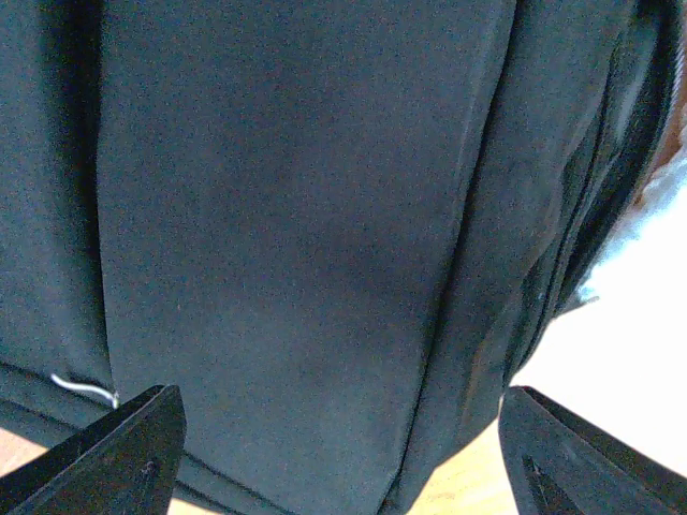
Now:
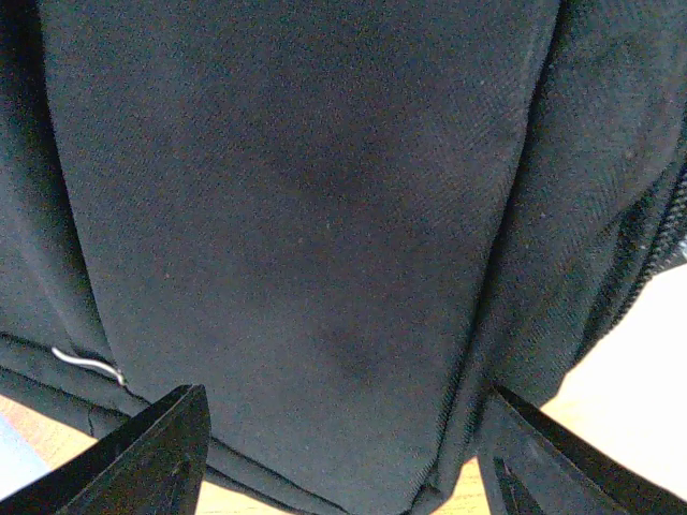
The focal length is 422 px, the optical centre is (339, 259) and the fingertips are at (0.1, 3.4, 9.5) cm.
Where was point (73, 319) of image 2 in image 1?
[79, 346]
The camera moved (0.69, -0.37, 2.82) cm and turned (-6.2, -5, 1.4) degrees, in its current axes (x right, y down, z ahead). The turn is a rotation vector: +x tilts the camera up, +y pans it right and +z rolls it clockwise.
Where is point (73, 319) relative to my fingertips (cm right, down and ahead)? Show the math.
In image 1: (79, 346)
Lens distortion: small
Corrected for the turn = (79, 346) rotated by (6.2, 5, -1.4) degrees = (133, 302)
Disparity in x = 133 - 73 = 60 px
Pixels from centre = 133 - 339 = -206 px
Depth = (focal length * move right - pixels from centre * move ahead) / disparity = (422 * 0.69 - (-206) * 2.82) / 60 = (291.18 - (-580.92)) / 60 = 872.1 / 60 = 14.5 cm
Right of the camera ≈ -9.3 cm
Down from the camera ≈ 2.1 cm
Offset = (right, down, depth) - fingertips = (-9.3, 2.1, 14.5) - (0.1, 3.4, 9.5) = (-9.4, -1.3, 5.0) cm
Is that point where the fingertips would close? no
